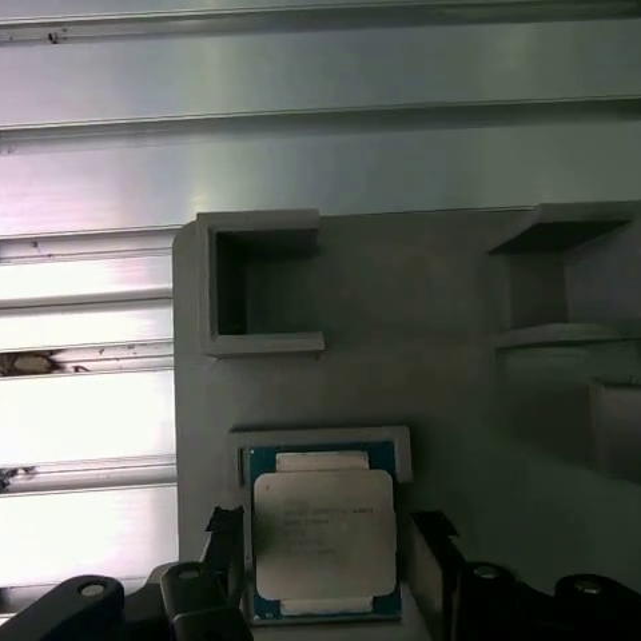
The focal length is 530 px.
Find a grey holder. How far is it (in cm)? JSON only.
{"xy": [580, 263], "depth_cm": 17.1}
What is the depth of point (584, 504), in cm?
17.8
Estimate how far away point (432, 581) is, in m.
0.118
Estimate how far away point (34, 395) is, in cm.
18.2
